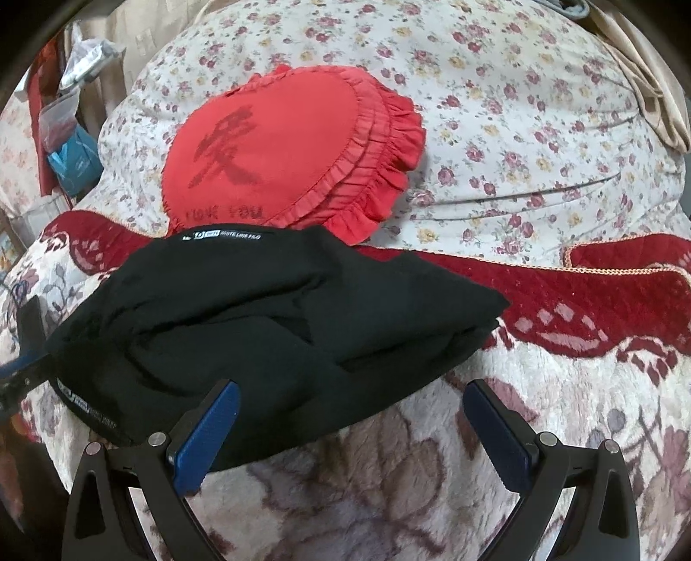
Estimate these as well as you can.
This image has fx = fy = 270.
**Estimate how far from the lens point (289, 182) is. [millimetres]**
about 275 millimetres

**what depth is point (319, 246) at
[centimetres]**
about 23.8 centimetres

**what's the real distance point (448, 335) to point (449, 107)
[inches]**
about 14.9 inches

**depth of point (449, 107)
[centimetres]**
about 31.1 centimetres

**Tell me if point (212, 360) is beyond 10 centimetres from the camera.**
yep

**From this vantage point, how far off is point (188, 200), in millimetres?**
about 298 millimetres

